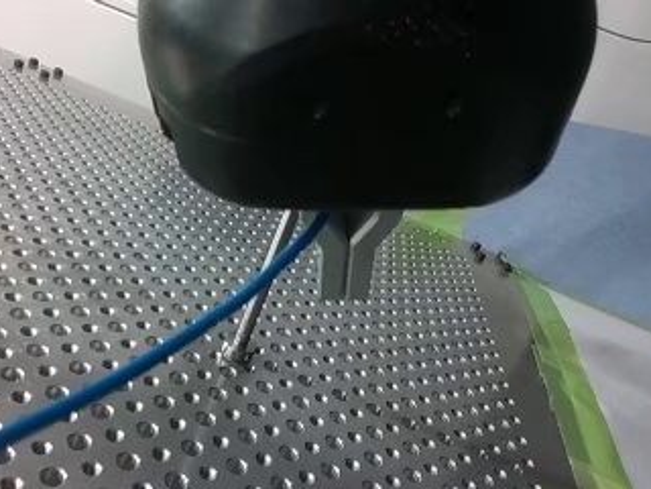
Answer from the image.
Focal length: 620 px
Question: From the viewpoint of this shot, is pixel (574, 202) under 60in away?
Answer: yes

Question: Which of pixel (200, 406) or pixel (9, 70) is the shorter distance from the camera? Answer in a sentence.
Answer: Between pixel (200, 406) and pixel (9, 70), the one closer to the camera is pixel (200, 406).

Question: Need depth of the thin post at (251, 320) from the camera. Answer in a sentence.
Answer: From the lens, the thin post at (251, 320) is about 12.5in away.

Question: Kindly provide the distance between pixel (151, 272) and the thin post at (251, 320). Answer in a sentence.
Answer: As the crow flies, pixel (151, 272) to the thin post at (251, 320) is 3.4in.

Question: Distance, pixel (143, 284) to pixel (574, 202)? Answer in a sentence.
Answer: Measured in 3D, the distance from pixel (143, 284) to pixel (574, 202) is 30.8in.

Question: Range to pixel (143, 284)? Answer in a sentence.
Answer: The distance between the lens and pixel (143, 284) is 13.8in.

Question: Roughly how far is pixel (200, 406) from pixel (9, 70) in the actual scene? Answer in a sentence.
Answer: From pixel (200, 406) to pixel (9, 70) it is 19.7in.

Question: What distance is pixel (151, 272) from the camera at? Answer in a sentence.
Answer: Looking through the camera, pixel (151, 272) is about 14.5in away.

